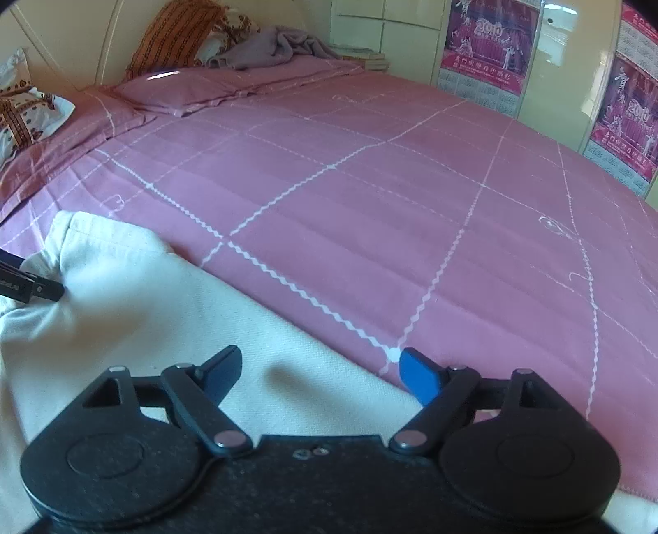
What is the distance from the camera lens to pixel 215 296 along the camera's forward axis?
18.9 cm

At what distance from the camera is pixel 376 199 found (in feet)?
0.910

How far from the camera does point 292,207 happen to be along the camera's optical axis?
0.859 ft

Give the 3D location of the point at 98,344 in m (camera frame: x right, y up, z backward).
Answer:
(-0.152, -0.043, -0.165)

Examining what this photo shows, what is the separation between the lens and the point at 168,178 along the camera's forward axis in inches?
11.76

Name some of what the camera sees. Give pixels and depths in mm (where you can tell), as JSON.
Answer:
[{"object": "pink bedspread", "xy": [370, 197], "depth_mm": 278}, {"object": "striped cushion", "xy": [172, 37]}, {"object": "pants", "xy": [144, 311], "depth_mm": 182}, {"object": "grey garment", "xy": [271, 49], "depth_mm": 677}]

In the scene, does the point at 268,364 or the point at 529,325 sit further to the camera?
the point at 529,325

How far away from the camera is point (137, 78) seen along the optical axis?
1.725ft

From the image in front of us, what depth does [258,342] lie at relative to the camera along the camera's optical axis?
0.174 metres

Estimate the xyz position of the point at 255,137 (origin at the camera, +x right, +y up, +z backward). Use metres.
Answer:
(-0.087, 0.187, -0.362)

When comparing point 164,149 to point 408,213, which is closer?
point 408,213

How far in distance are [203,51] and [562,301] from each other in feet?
3.142

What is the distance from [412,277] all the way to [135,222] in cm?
25.5

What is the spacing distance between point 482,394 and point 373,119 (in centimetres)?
49.9

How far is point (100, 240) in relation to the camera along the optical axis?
214 mm

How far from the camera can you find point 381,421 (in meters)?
0.148

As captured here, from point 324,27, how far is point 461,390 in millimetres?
1674
